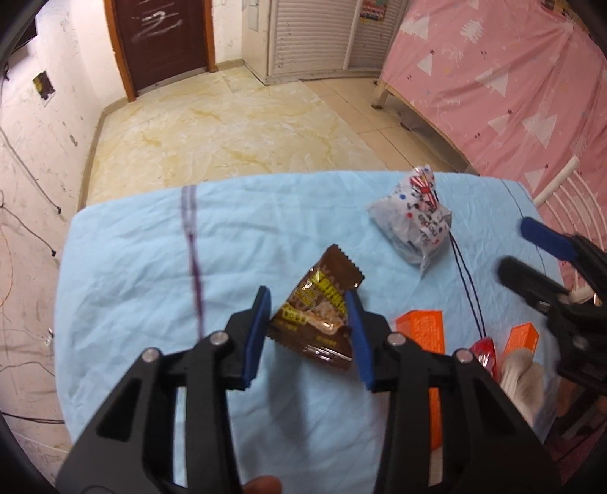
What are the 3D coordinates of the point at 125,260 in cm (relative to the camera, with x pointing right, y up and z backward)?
(-12.9, -1.5, -12.8)

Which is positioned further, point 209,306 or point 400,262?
point 400,262

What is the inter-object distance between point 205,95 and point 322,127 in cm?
99.3

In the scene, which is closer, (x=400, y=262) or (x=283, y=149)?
(x=400, y=262)

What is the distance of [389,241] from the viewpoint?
6.44 inches

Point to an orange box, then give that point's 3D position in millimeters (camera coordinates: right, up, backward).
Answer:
[421,326], at (65, -49, -116)

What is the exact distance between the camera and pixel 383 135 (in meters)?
1.417

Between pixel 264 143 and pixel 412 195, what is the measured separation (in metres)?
1.259

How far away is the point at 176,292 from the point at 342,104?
1792 mm

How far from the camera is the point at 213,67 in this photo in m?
1.621

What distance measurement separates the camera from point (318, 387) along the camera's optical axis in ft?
0.378

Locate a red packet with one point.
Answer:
(485, 351)

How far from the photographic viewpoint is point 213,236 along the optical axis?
14.8 centimetres

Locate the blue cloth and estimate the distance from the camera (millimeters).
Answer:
[132, 266], 128 millimeters

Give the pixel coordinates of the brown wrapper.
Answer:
(318, 304)

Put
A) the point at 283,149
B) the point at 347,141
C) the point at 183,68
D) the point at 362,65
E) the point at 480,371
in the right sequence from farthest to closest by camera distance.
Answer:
the point at 362,65
the point at 183,68
the point at 347,141
the point at 283,149
the point at 480,371

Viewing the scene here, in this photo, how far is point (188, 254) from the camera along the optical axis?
140mm

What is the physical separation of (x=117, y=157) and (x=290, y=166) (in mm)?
1193

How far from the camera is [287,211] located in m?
0.162

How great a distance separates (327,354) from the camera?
105 mm

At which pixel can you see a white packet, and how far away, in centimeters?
[411,224], 14.2 centimeters

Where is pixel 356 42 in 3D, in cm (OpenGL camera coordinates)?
(43.3, 175.1, -148.9)
